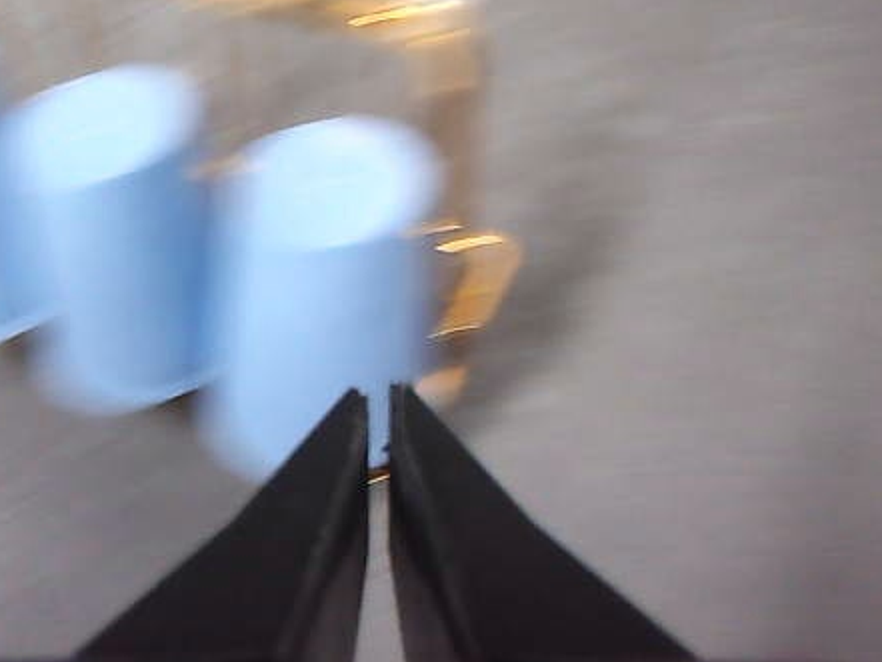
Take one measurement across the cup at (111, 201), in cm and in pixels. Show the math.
Real size: about 12.7 cm
Opposite edges: (88, 75), (148, 405)
Apparent size = sqrt((148 - 88)^2 + (405 - 75)^2) = 335 px
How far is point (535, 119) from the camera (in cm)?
49.1
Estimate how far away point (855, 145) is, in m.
0.451
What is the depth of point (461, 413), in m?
0.376
